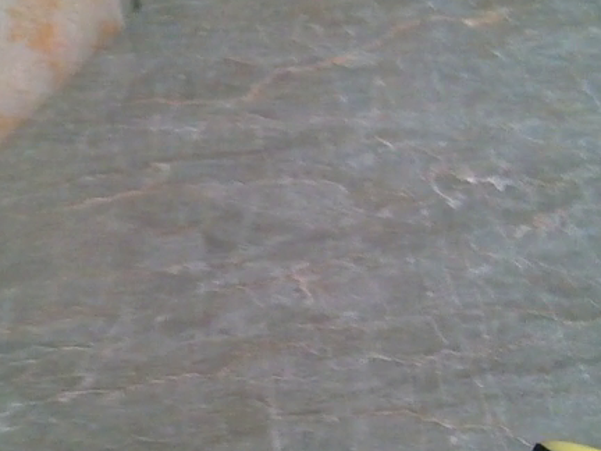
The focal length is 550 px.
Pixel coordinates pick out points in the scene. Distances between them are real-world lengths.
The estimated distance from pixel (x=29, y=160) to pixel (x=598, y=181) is 0.31 m.
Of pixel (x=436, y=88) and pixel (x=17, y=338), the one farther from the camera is pixel (x=436, y=88).
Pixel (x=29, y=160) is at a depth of 0.33 m.
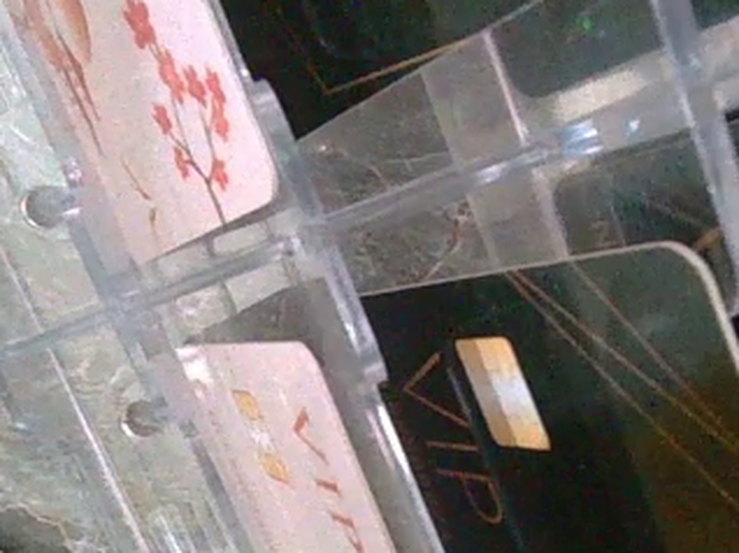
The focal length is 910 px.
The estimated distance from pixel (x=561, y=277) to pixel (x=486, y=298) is 0.01 m.
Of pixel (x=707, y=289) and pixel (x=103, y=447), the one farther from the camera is pixel (x=103, y=447).
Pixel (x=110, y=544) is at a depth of 0.15 m.
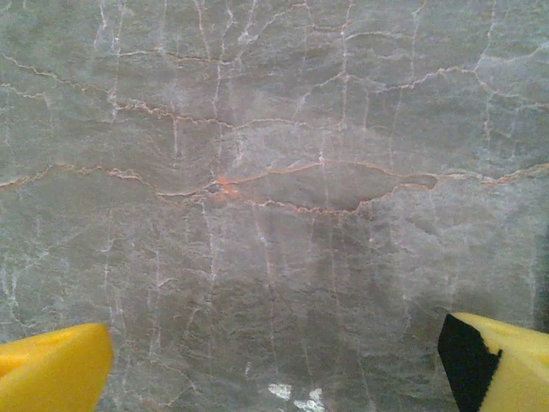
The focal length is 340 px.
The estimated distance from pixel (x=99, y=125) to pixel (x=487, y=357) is 0.15 m.
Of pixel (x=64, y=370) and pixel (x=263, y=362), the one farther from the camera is pixel (x=263, y=362).
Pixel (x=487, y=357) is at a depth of 0.07 m.
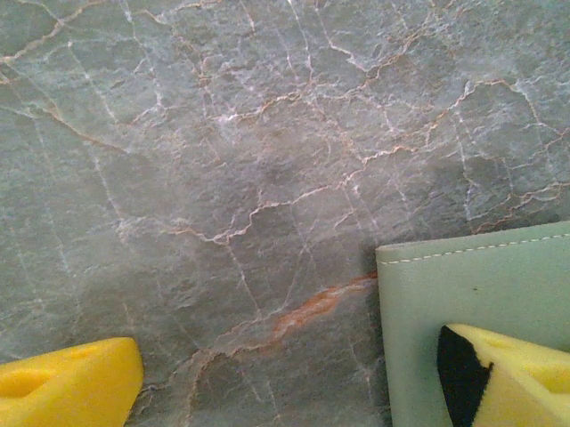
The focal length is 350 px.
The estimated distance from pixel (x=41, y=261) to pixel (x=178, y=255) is 0.04 m.
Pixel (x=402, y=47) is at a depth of 0.10 m.
